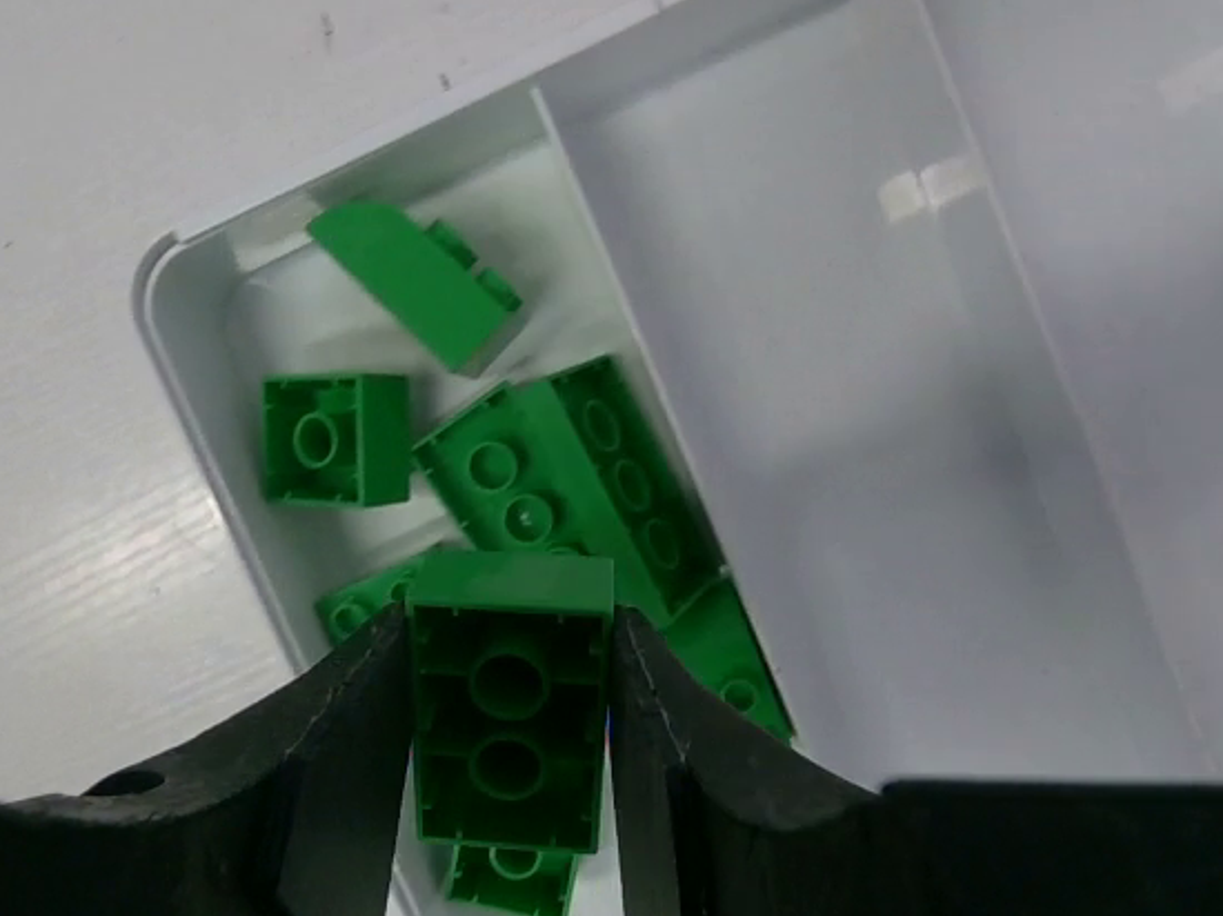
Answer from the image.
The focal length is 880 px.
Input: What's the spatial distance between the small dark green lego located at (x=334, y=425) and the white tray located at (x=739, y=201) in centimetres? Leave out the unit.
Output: 11.5
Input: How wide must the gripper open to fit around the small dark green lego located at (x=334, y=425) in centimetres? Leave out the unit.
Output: 3.6
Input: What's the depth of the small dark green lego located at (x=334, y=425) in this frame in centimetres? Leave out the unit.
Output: 20.9
